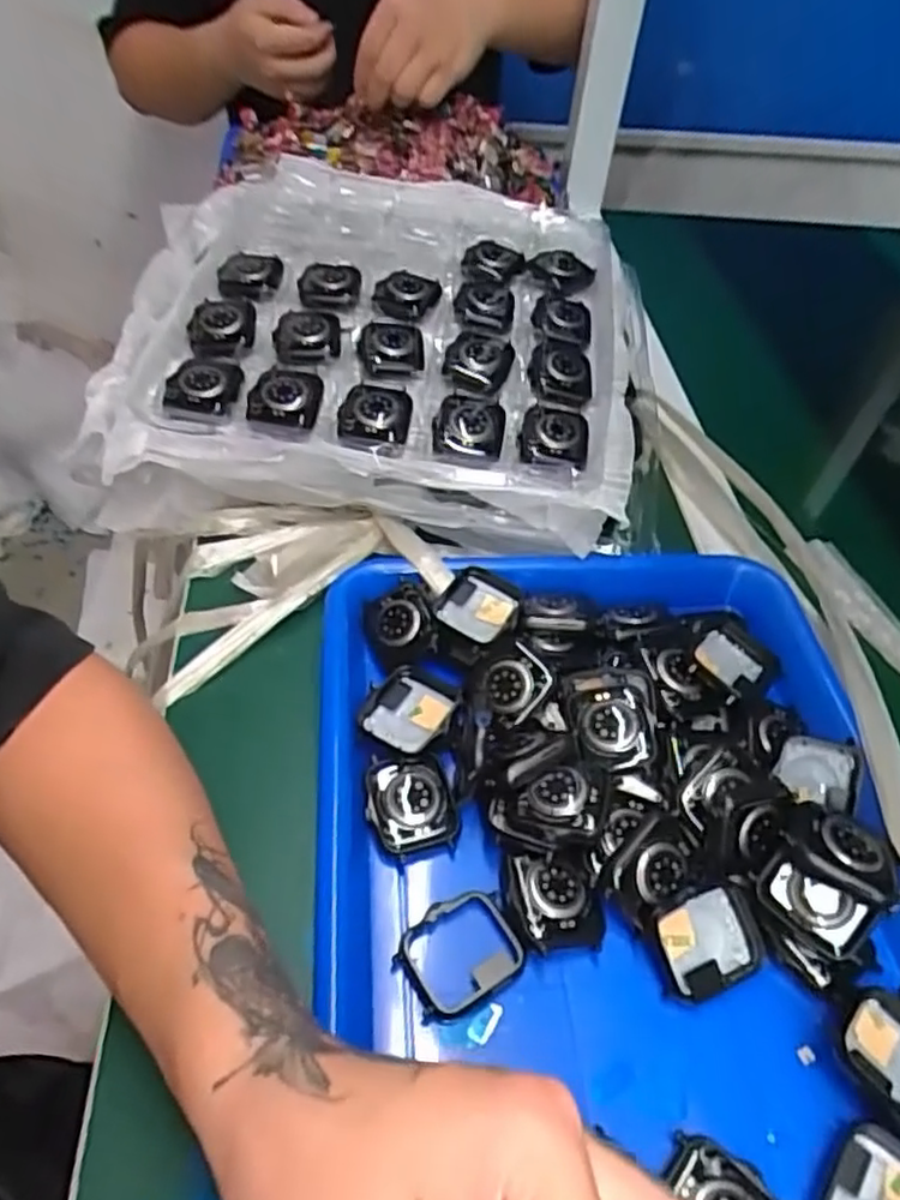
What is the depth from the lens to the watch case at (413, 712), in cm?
36.7
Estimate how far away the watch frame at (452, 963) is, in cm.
31.1
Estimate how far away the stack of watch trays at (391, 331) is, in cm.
54.0
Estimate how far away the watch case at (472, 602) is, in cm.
40.7
